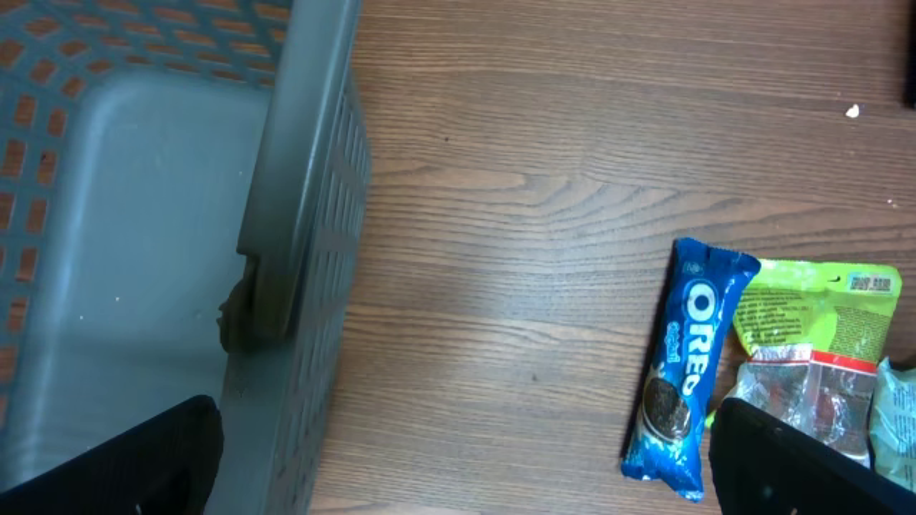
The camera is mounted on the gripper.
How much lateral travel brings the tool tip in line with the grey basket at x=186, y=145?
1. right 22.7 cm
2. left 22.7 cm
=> 2.
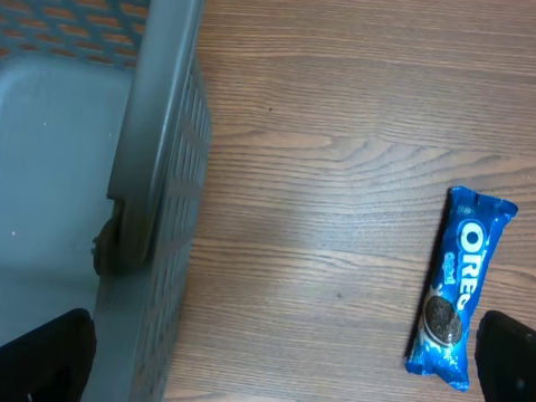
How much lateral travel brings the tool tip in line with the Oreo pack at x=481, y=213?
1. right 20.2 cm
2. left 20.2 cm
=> 1.
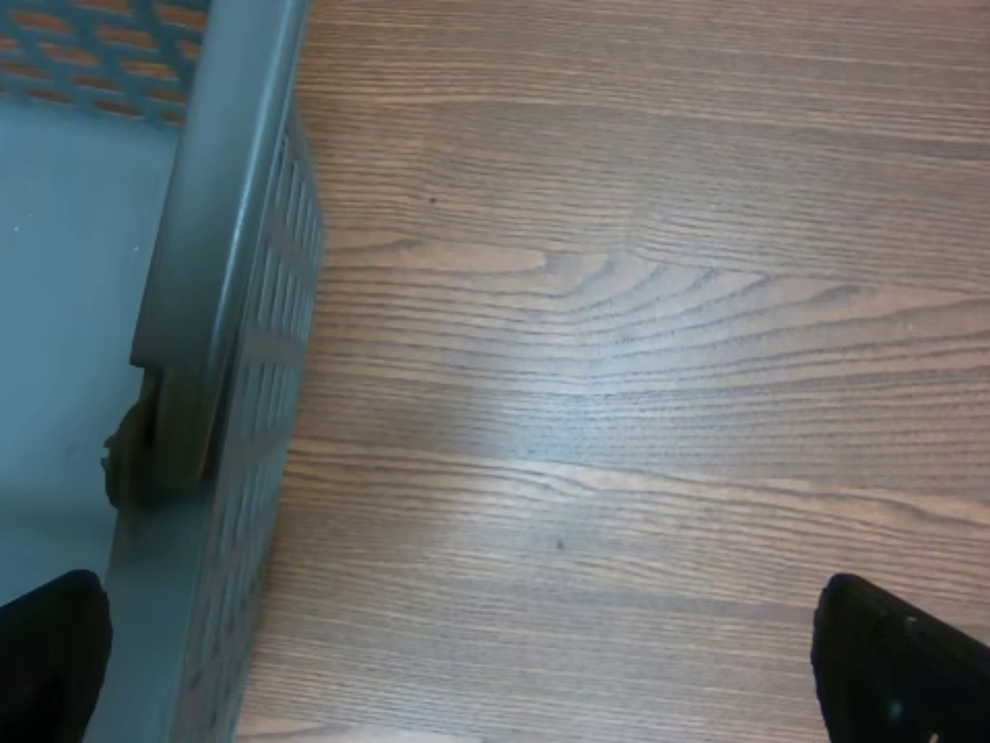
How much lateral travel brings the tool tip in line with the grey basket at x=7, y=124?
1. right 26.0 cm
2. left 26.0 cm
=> 2.
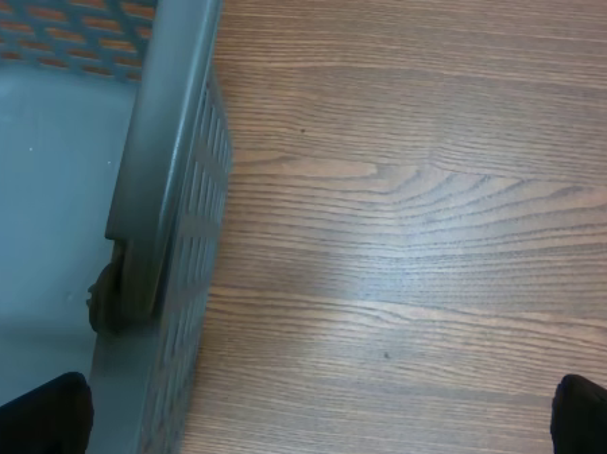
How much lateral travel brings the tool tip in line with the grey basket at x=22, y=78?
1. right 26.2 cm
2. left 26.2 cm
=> 2.
